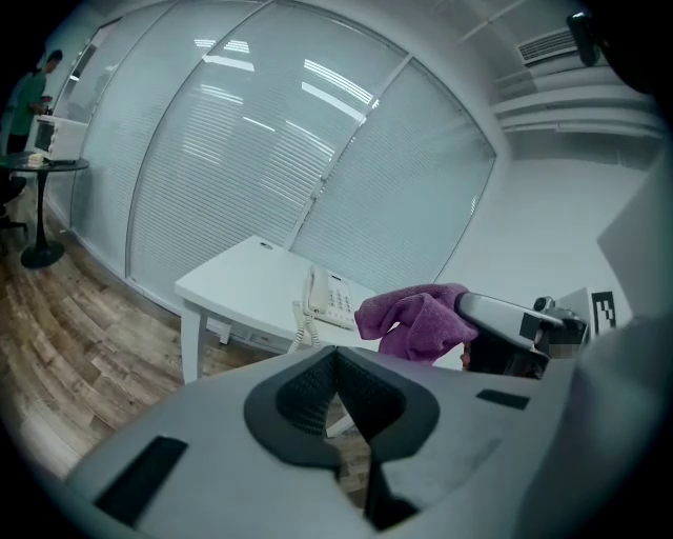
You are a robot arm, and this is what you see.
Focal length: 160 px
> depth of the point at x=314, y=307
39.0 cm
> Does the point at x=468, y=234 appear deeper in the image than the point at x=362, y=225? Reply YES or NO.
YES
> Next: the point at x=276, y=151 or the point at x=311, y=318, which is closer to the camera?
The point at x=311, y=318
> Could you work out the distance between the point at x=314, y=307 and the point at x=420, y=306?
29.5 cm
